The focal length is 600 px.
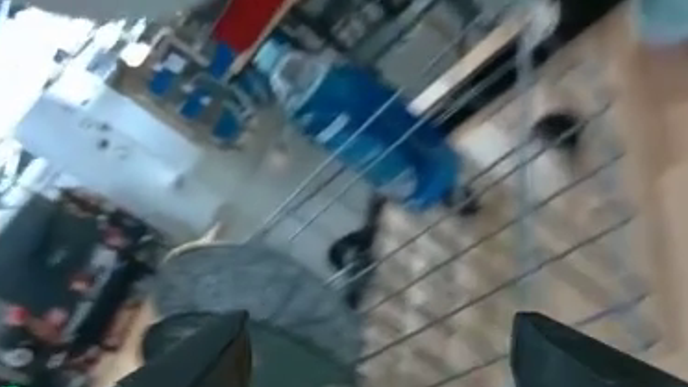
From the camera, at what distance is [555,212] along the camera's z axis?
0.540 m

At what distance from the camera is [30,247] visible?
2.899 metres

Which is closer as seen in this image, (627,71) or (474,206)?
(627,71)

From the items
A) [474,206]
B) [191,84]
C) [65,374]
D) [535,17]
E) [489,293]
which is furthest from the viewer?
[191,84]

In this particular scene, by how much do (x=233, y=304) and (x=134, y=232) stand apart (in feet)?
8.992

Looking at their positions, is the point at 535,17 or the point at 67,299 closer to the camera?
the point at 535,17

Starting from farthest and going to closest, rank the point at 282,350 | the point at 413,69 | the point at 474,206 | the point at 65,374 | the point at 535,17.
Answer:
the point at 413,69 → the point at 65,374 → the point at 535,17 → the point at 474,206 → the point at 282,350

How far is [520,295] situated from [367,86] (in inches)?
12.64

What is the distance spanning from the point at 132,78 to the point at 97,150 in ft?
2.405

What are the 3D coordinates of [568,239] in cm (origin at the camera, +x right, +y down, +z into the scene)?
(18.8, 3.9, 50.5)

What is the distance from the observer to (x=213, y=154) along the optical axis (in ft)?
17.894

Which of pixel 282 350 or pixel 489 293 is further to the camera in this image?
pixel 489 293

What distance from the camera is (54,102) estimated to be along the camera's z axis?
16.282ft

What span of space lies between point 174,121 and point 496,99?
193.45 inches

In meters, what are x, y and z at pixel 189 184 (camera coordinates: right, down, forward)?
(-1.369, -0.076, 5.287)

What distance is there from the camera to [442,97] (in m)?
0.906

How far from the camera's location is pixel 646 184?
1.537 feet

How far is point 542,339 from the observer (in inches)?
3.61

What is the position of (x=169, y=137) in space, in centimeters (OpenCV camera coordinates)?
(-155.1, -48.6, 531.0)

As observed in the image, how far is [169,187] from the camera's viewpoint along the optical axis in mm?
5193

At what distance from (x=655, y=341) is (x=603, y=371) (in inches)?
13.82

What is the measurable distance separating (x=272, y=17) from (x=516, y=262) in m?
2.647

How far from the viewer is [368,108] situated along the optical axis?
2.321 ft
